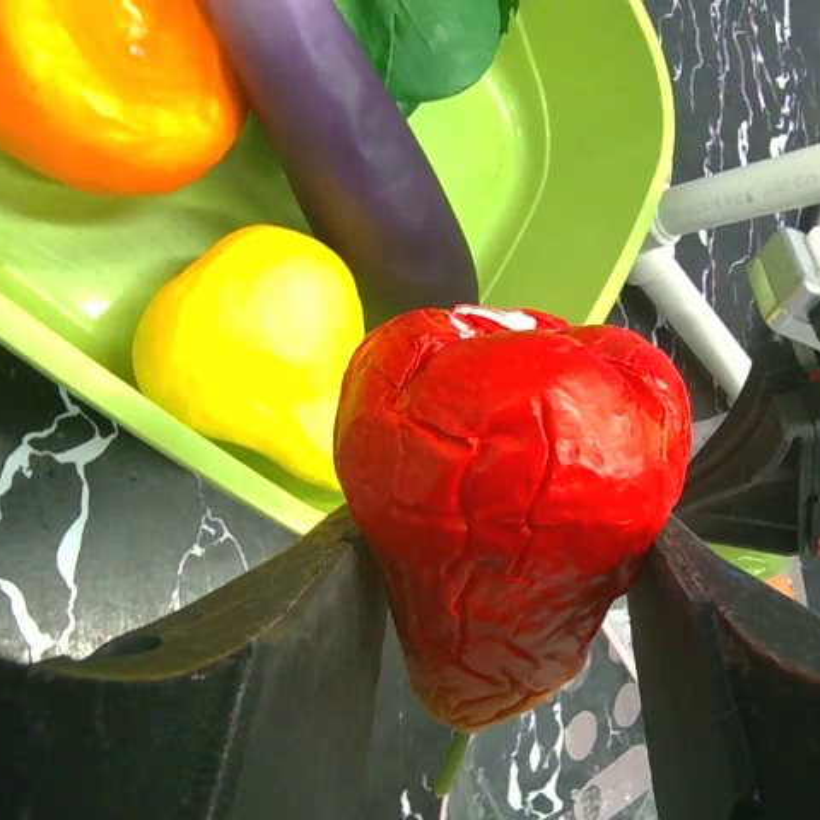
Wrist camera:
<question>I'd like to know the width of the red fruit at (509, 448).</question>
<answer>5.2 centimetres</answer>
